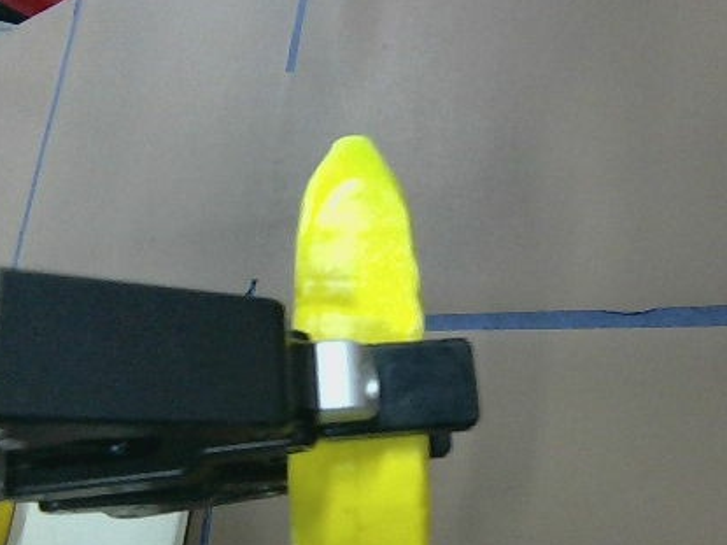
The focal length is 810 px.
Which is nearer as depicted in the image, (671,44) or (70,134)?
(671,44)

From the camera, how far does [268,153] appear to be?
25.30 inches

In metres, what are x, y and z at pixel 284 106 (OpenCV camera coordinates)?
(-0.060, -0.129, 0.645)

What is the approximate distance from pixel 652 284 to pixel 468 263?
11.7 cm

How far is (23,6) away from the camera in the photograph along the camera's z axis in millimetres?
1162

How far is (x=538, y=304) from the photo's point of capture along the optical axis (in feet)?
1.426

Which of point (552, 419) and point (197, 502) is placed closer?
point (197, 502)

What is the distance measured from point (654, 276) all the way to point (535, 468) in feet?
0.377

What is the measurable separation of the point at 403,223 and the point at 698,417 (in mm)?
216

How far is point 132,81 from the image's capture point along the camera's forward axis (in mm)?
828

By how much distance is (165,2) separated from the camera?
2.716 feet

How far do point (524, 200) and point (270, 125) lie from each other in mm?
262

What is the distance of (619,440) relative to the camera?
0.380 metres

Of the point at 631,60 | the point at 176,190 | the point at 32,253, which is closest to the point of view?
the point at 631,60

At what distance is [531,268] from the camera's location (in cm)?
44.4

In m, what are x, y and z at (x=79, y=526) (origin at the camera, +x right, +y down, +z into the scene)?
(-0.232, 0.209, 0.672)

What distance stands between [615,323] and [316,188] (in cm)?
23.3

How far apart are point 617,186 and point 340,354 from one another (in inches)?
11.15

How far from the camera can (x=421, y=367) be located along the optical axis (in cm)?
18.8

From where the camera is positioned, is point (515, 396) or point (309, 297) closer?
point (309, 297)

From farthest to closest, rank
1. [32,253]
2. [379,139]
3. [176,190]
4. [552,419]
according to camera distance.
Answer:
[32,253]
[176,190]
[379,139]
[552,419]

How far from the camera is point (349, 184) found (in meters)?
0.214

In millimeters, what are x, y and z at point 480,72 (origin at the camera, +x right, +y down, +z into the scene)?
(74, -125, 512)
